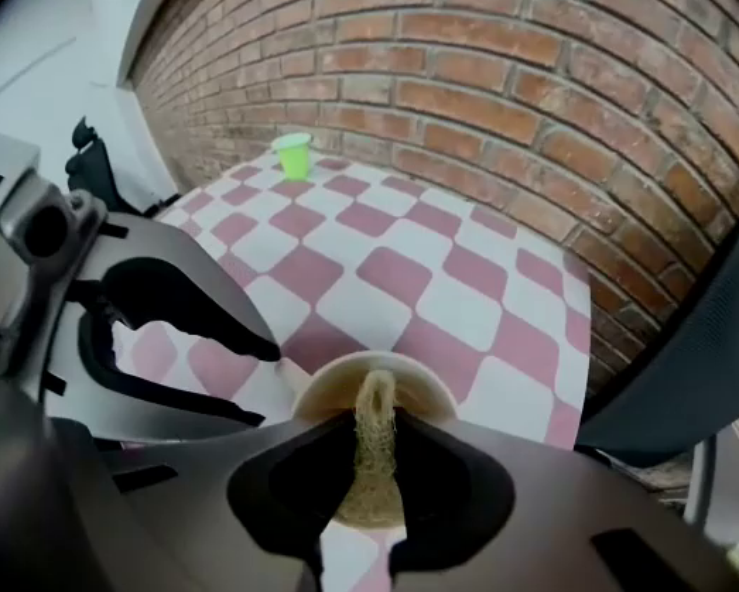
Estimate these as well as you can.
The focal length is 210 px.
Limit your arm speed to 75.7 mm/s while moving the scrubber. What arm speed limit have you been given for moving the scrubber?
My arm speed limit is 75.7 mm/s.
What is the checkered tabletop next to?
The checkered tabletop is next to a brick wall.
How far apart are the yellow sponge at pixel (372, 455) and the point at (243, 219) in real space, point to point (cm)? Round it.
39
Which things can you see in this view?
A cream cup, a yellowish fibrous scrubber, a green cup, a checkered table, black chairs and a brick wall.
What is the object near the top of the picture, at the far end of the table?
It is a bright green cup.
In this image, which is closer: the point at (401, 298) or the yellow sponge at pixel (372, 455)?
yellow sponge at pixel (372, 455)
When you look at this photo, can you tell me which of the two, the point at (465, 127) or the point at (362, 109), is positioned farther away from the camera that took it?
point at (362, 109)
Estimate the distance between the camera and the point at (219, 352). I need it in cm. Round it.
20
